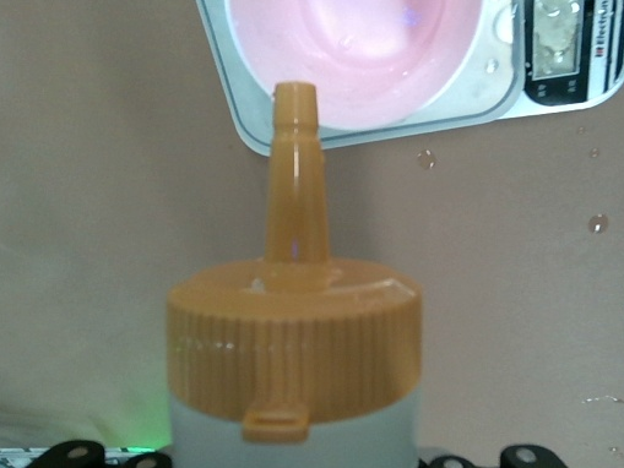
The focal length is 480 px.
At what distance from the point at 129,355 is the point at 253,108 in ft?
0.878

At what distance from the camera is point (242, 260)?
33.8 centimetres

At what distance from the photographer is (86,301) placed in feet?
1.283

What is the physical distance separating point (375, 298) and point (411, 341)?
4.2 cm

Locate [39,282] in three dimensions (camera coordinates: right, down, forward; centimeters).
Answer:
(-21.5, 3.9, 39.0)

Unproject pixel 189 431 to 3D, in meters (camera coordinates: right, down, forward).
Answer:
(-0.020, 0.033, 0.078)

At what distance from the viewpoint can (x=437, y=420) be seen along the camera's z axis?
0.385 m

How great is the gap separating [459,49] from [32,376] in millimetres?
458

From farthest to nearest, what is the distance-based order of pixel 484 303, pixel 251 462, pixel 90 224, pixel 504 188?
pixel 90 224 > pixel 484 303 > pixel 504 188 > pixel 251 462

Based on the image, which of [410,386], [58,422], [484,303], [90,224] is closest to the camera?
[484,303]

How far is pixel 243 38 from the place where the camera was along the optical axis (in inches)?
9.12

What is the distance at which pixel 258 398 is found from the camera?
7.5 centimetres

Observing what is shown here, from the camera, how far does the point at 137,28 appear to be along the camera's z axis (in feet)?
0.910

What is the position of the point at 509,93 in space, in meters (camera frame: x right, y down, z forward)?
(0.095, -0.067, 0.222)

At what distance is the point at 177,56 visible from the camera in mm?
281

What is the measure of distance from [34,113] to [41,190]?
56 mm

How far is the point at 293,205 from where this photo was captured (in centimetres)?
29.8

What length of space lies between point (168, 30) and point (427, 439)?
365mm

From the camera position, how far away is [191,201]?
0.326 metres

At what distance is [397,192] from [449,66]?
9.2cm

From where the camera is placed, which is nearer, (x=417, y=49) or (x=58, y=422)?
(x=417, y=49)

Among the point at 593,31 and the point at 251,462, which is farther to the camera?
the point at 593,31

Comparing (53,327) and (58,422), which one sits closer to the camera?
(53,327)
